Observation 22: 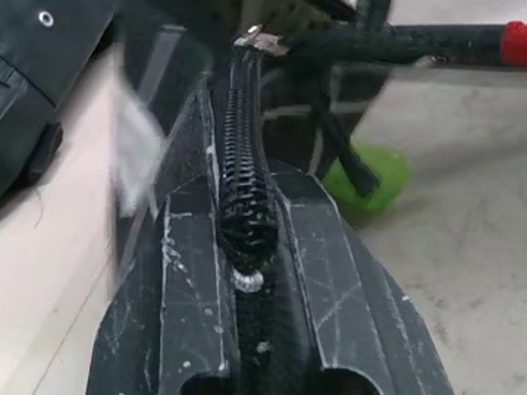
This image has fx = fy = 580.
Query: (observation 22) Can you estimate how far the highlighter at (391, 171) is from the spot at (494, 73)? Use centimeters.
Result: 7.3 centimeters
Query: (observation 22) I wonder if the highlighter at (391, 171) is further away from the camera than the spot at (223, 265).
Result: Yes
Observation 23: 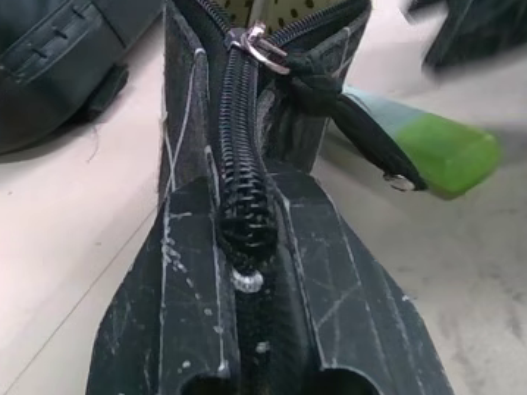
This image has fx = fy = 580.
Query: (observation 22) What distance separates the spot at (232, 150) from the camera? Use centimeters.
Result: 8.2 centimeters
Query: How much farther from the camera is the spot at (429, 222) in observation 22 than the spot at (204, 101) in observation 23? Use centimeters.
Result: 11.3 centimeters
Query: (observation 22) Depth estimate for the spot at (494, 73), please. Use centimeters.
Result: 26.1 centimeters
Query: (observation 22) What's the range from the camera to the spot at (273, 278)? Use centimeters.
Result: 7.0 centimeters
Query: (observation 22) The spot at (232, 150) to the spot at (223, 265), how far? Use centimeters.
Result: 2.0 centimeters
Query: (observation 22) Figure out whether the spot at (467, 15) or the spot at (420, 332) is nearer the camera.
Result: The spot at (420, 332)
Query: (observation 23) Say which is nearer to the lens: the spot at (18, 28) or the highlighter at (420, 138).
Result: The highlighter at (420, 138)
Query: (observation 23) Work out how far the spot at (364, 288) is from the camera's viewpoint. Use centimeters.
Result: 6.8 centimeters
